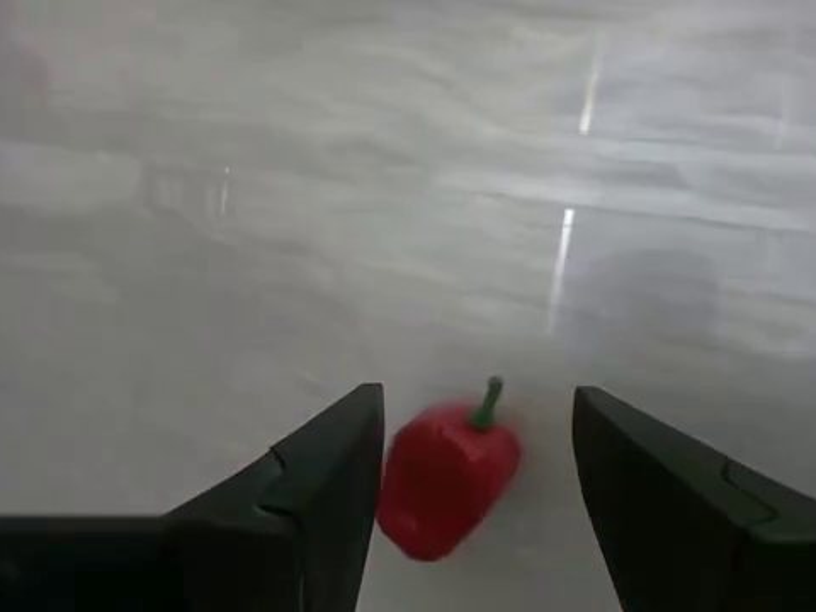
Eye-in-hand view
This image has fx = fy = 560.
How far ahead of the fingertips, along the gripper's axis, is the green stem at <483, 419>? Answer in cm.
around 1.3 centimeters
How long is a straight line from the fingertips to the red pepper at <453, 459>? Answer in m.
around 0.017 meters
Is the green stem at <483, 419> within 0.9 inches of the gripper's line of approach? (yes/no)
yes
